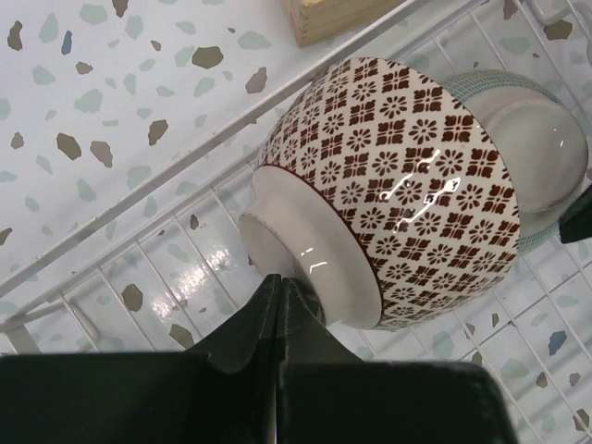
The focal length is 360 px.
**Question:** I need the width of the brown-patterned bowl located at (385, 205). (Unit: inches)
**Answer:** A grasp on the brown-patterned bowl located at (385, 205) requires a jaw opening of about 4.0 inches.

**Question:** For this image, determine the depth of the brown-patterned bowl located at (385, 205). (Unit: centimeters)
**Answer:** The distance between the lens and the brown-patterned bowl located at (385, 205) is 10.5 centimeters.

